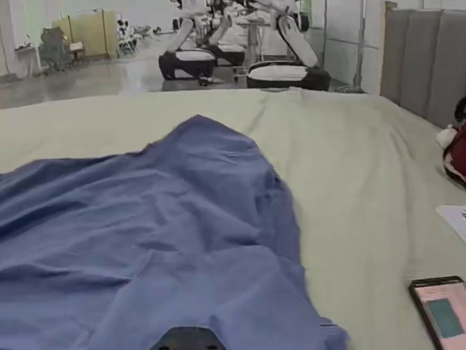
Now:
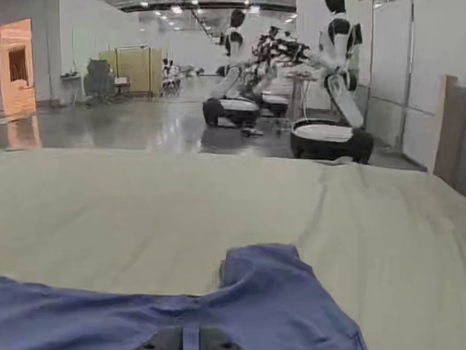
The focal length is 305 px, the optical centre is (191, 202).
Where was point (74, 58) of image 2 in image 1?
[27, 30]
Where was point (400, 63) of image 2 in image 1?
[354, 5]
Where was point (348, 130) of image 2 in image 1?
[302, 69]
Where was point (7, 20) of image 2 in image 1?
out of view
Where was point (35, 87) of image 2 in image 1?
out of view
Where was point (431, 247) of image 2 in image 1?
[366, 145]
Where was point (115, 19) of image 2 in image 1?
out of view
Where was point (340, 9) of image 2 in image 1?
out of view
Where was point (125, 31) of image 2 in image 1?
out of view
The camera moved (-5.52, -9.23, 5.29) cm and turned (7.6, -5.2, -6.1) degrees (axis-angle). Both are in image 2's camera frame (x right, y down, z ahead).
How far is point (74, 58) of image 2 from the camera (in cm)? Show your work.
Same point in image 1: (27, 30)
Lens distortion: too large to triangulate
Depth ~ 648.4 cm
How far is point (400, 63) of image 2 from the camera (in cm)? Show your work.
Same point in image 1: (354, 5)
Lens distortion: too large to triangulate
Depth ~ 262.8 cm
